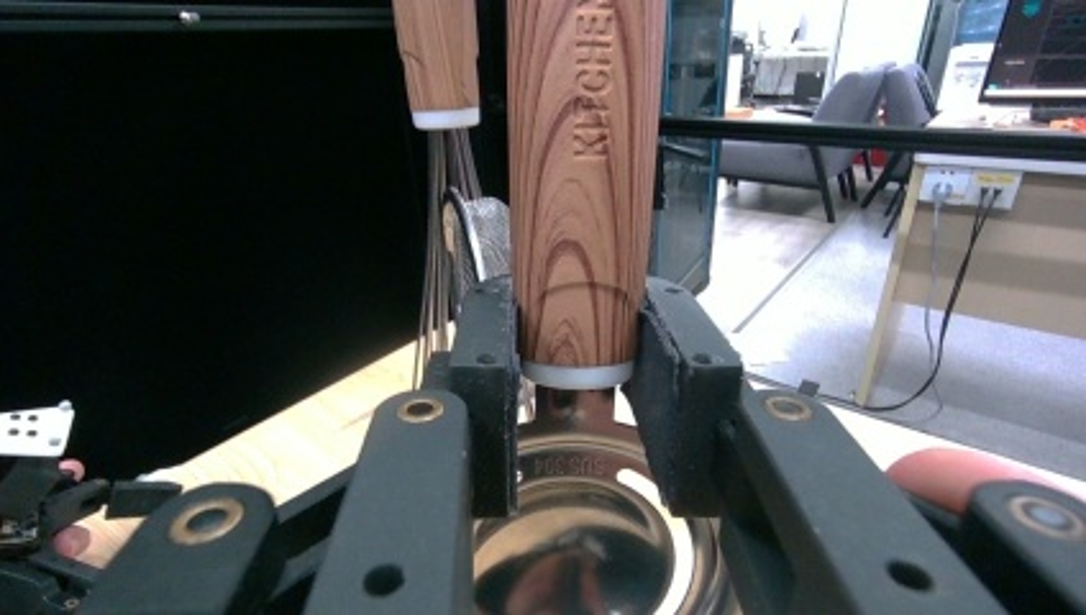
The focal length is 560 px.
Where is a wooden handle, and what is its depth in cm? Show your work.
Position in the image: (587, 165)
Endpoints: (510, 196), (651, 196)
Apparent size = 651 − 510 = 141 px
Real size ≈ 2.3 cm
Depth = focal length × real size ÷ apparent size = 560 × 2.3 ÷ 141 = 9.1 cm
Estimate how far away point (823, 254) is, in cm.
256.7
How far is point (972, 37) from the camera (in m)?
3.135
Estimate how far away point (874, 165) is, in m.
3.454
